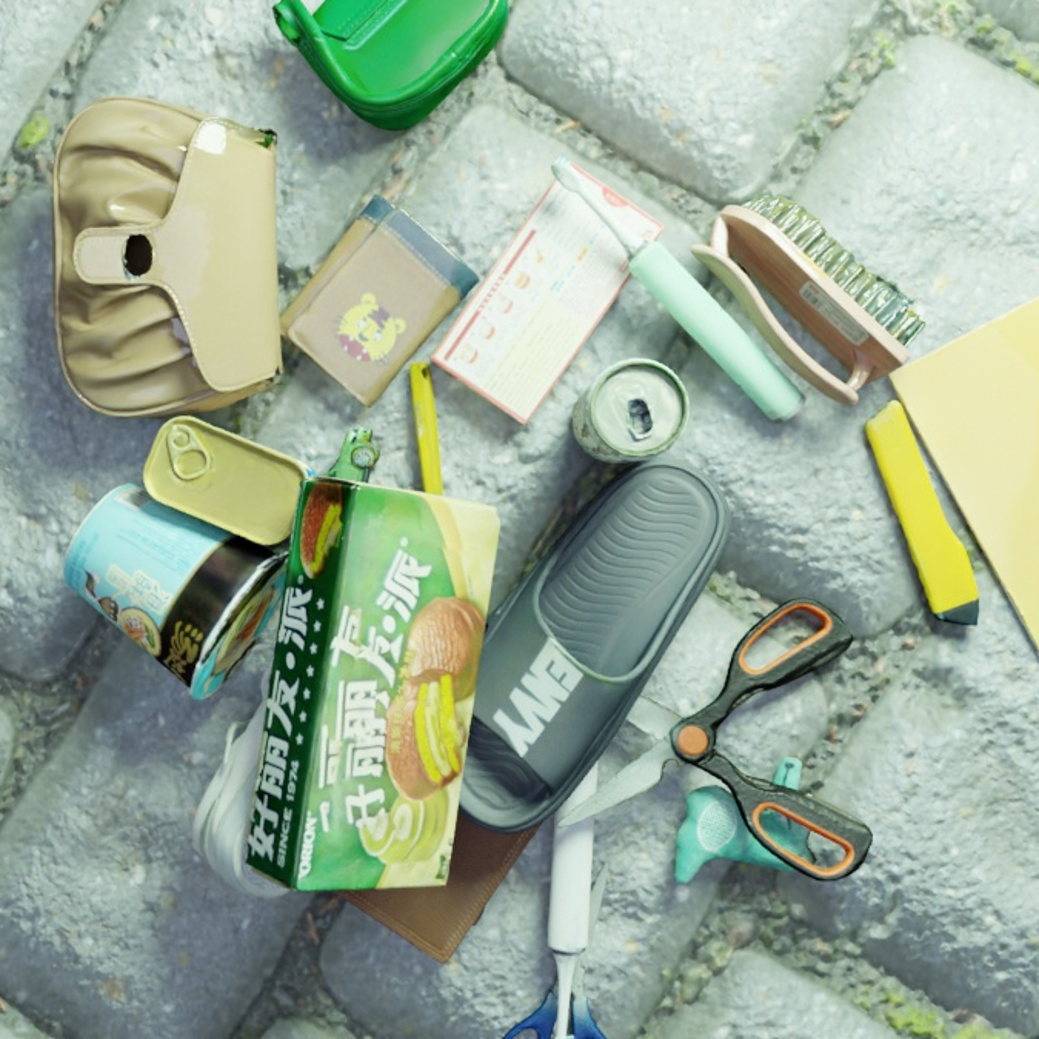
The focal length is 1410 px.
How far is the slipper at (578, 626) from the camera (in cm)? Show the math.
Edge pixels: (683, 467), (473, 821)
Actual size across the view ~ 25.6 cm
Size in pixels = sqrt((683 - 473)**2 + (821 - 467)**2) = 412 px
Distance from the camera = focal length * actual size / size in pixels = 1410 * 25.6 / 412 = 87.6 cm
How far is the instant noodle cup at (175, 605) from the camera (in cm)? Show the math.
Edge pixels: (85, 518), (254, 642)
Actual size across the view ~ 13.6 cm
Size in pixels = sqrt((254 - 85)**2 + (642 - 518)**2) = 210 px
Distance from the camera = focal length * actual size / size in pixels = 1410 * 13.6 / 210 = 91.3 cm
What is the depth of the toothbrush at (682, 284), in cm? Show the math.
Edge pixels: (554, 162), (796, 416)
Actual size across the view ~ 22.2 cm
Size in pixels = sqrt((796 - 554)**2 + (416 - 162)**2) = 351 px
Distance from the camera = focal length * actual size / size in pixels = 1410 * 22.2 / 351 = 89.2 cm
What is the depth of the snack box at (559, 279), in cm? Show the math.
Edge pixels: (619, 194), (477, 393)
Actual size across the view ~ 15.9 cm
Size in pixels = sqrt((619 - 477)**2 + (393 - 194)**2) = 244 px
Distance from the camera = focal length * actual size / size in pixels = 1410 * 15.9 / 244 = 91.9 cm
